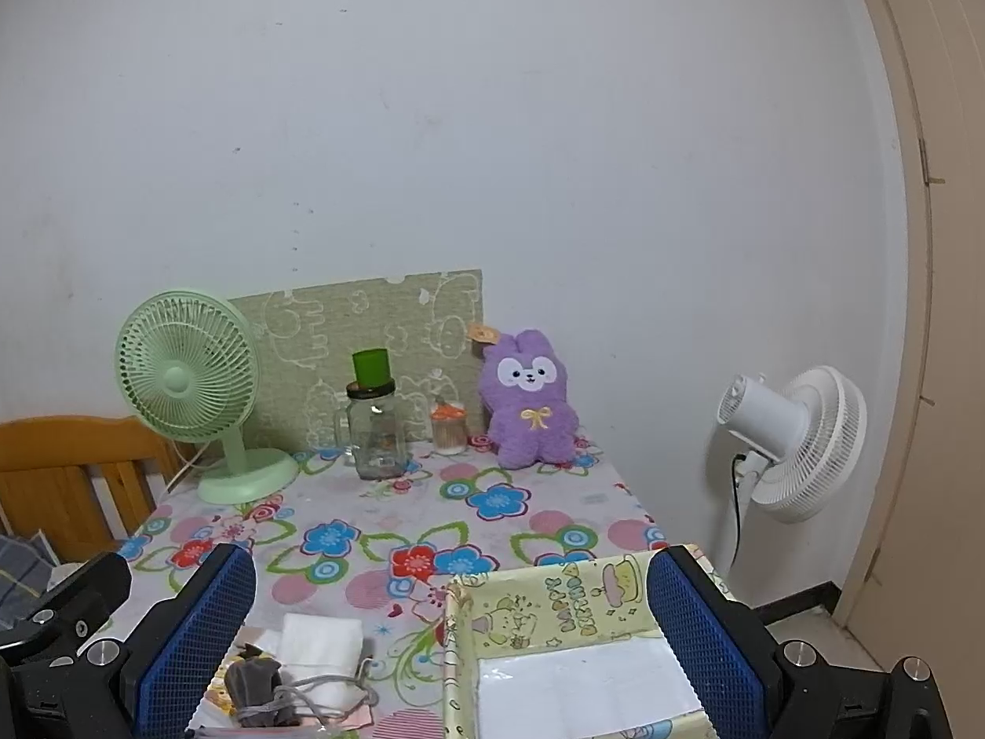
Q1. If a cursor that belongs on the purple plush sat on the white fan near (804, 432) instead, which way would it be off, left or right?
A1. Right

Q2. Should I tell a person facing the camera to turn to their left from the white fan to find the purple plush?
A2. No

